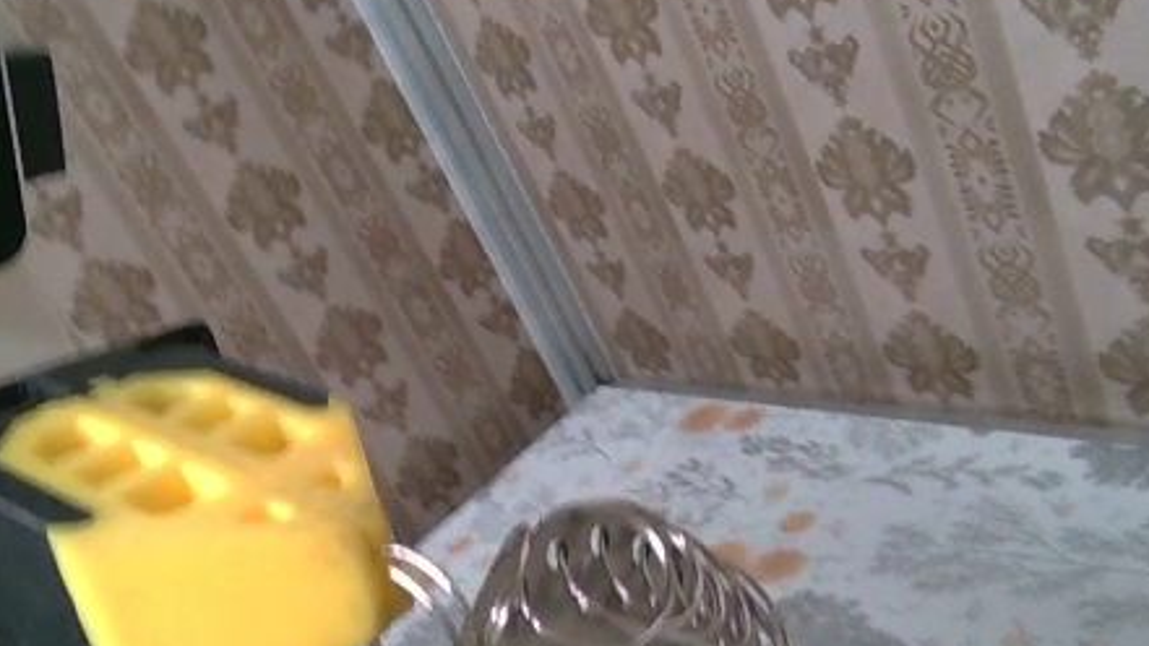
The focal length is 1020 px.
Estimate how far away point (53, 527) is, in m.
0.126
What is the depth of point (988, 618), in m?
0.493
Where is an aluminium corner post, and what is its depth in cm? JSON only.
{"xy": [428, 82], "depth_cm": 85.1}
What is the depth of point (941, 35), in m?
0.524
